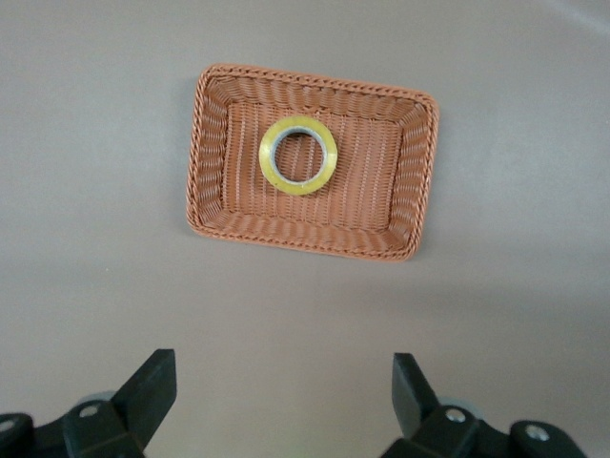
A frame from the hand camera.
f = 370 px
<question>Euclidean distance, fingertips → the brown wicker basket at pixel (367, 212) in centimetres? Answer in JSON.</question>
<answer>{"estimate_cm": 45.0}</answer>
